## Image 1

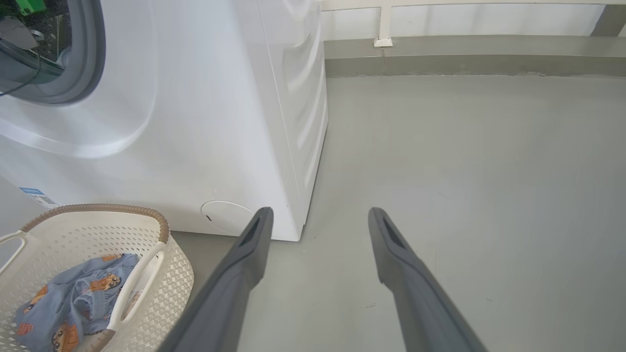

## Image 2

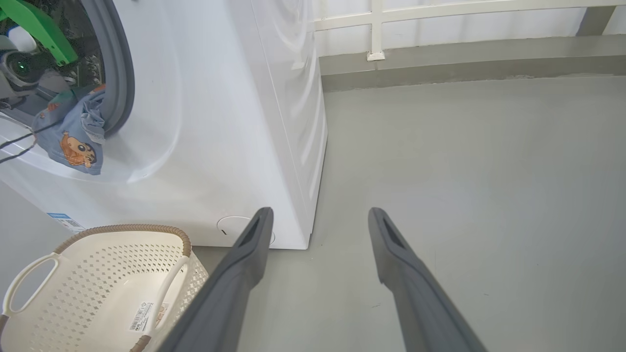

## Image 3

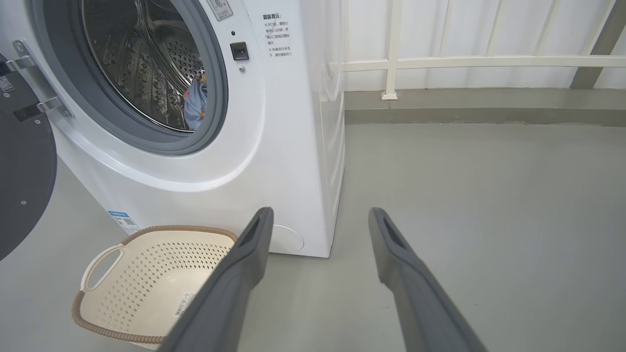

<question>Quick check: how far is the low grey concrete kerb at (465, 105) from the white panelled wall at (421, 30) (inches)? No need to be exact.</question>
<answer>~13 inches.</answer>
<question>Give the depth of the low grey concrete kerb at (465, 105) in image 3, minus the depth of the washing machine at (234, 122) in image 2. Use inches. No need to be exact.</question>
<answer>26 inches.</answer>
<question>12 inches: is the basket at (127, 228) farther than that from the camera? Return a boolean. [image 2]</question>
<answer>True</answer>
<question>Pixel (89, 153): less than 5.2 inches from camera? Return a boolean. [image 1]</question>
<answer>False</answer>
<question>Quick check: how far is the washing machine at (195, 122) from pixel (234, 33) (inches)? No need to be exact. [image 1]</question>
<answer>~4 inches.</answer>
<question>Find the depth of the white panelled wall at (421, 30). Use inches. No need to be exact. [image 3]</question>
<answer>~35 inches.</answer>
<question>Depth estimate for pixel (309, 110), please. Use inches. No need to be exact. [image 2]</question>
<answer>~18 inches.</answer>
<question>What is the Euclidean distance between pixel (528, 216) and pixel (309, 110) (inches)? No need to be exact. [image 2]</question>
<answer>~18 inches.</answer>
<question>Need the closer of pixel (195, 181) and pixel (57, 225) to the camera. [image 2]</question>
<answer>Pixel (195, 181).</answer>
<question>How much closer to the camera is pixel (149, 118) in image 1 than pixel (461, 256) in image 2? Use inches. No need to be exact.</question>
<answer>6 inches.</answer>
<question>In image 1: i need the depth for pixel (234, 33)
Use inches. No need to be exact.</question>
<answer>~7 inches.</answer>
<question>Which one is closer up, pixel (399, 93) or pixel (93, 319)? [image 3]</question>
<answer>Pixel (93, 319).</answer>
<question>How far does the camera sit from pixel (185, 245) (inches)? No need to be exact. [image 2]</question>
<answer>~14 inches.</answer>
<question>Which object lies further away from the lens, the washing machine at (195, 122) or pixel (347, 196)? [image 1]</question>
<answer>Pixel (347, 196).</answer>
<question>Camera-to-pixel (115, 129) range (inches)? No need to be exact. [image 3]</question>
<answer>~17 inches.</answer>
